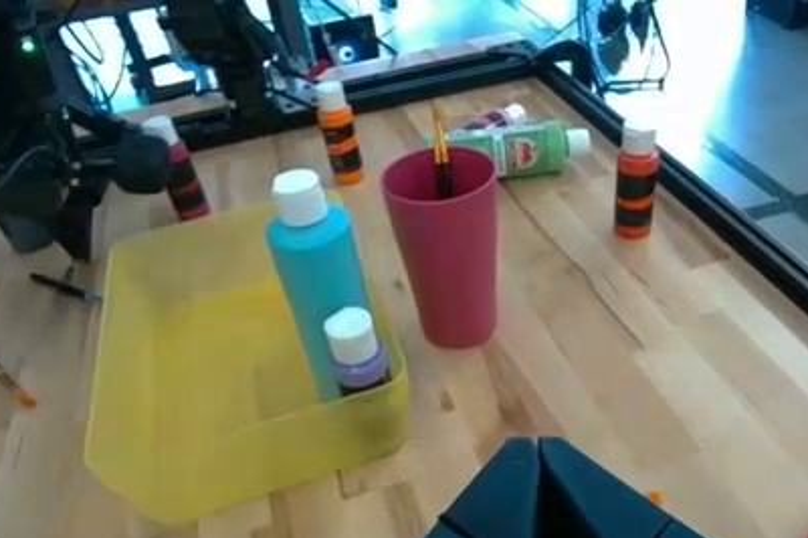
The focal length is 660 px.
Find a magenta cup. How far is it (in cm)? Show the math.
Pixel: (445, 229)
Edges: (398, 247), (495, 247)
Span in pixels = 495 - 398 = 97 px
Real span ~ 6.4 cm
Depth = focal length * real span / span in pixels = 660 * 6.4 / 97 = 43.5 cm
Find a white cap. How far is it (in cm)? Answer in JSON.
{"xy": [297, 189], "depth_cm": 35.2}
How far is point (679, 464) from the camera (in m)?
0.401
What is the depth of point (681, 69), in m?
2.904
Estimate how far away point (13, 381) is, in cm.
50.6
